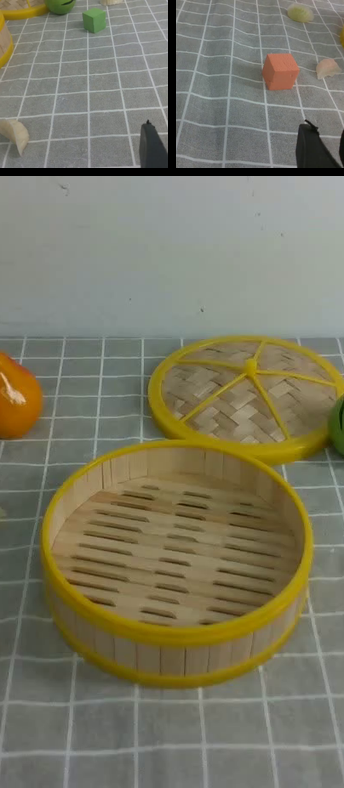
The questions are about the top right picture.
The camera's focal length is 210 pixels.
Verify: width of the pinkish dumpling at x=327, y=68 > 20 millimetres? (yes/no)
Yes.
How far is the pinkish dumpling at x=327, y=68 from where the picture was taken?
About 324 millimetres.
